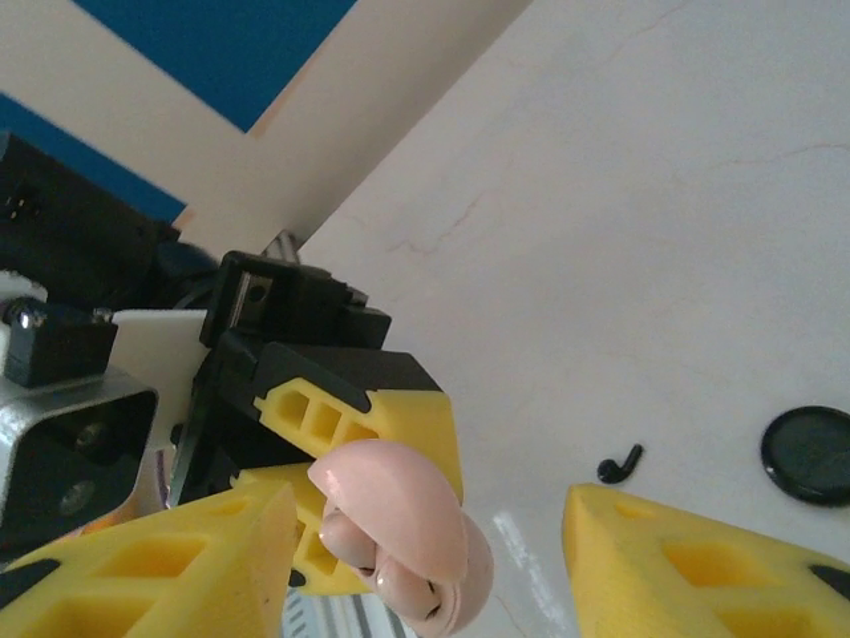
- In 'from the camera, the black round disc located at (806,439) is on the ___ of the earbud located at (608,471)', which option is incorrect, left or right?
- Left
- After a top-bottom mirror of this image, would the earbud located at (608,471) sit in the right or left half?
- Right
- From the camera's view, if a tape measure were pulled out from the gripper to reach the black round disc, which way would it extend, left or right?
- Right
